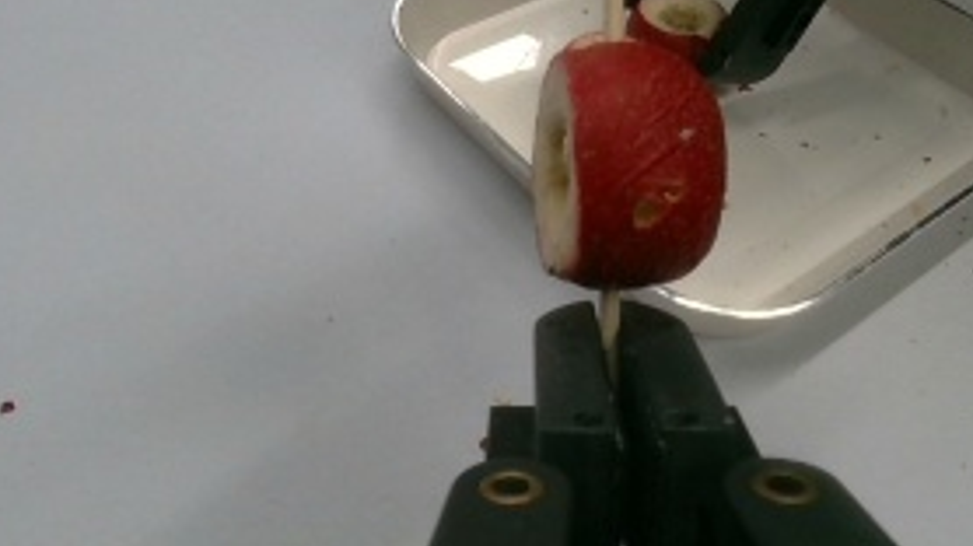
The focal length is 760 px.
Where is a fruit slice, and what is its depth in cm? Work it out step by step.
Pixel: (631, 127)
Edge pixels: (630, 40), (630, 285)
Size in the image = 285 − 40 = 245 px
True size ≈ 2.5 cm
Distance = focal length × true size / size in the image = 760 × 2.5 / 245 = 7.8 cm
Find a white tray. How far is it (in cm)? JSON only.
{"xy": [908, 103], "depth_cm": 22.6}
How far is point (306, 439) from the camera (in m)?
0.158
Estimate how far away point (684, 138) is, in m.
0.072
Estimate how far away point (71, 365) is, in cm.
16.5
